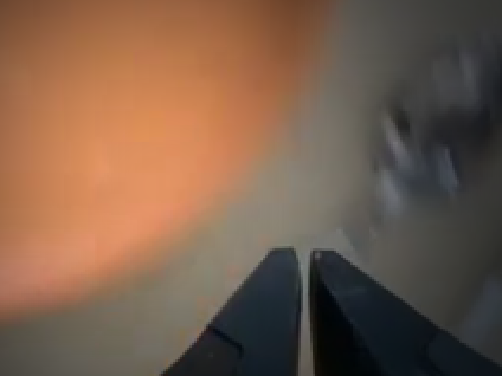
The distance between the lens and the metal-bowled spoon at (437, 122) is 8in.
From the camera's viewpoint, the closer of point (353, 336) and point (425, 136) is point (353, 336).
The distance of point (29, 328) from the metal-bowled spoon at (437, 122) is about 6in.
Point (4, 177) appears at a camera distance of 8in.
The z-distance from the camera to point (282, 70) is 8in.
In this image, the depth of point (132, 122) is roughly 8in.
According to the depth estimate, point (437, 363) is 3in from the camera.
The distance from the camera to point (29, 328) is 9in.
